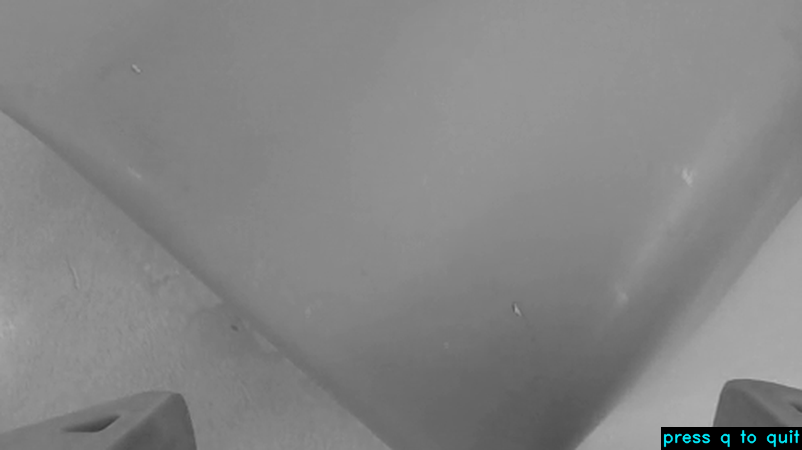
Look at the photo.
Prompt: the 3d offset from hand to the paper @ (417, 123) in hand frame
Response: 0.7 cm to the left, 2.3 cm up, 6.1 cm forward.

